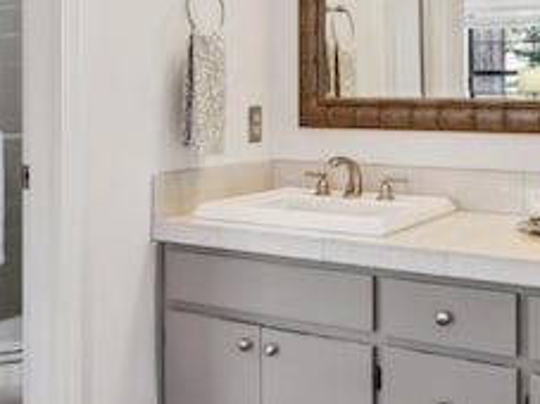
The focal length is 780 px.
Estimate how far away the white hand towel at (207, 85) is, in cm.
228.1
